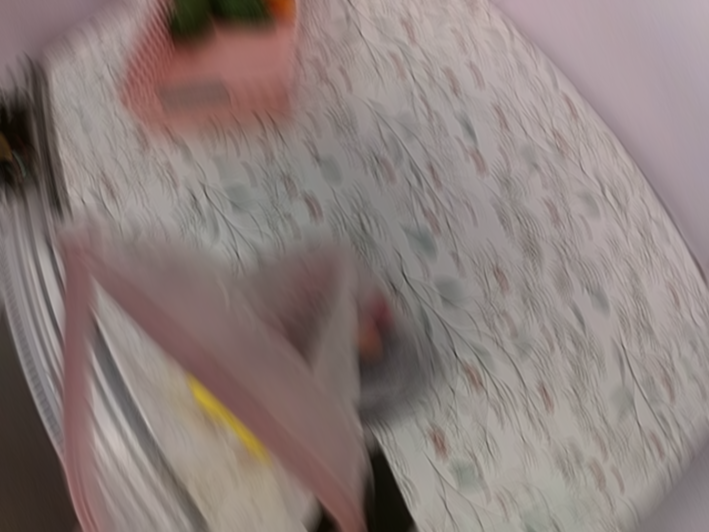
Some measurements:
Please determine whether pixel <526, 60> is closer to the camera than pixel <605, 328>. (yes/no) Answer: No
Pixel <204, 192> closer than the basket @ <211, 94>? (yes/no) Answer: No
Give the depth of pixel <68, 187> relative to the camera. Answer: 40.2 centimeters
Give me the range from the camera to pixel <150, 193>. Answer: 40.1 centimeters
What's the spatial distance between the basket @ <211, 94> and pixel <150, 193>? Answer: 14.3 centimeters
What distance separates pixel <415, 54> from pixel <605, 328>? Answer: 42.7 centimeters
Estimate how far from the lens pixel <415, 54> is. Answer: 45.9 centimeters
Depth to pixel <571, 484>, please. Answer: 32.7 centimeters
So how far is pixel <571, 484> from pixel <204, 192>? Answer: 53.5 centimeters
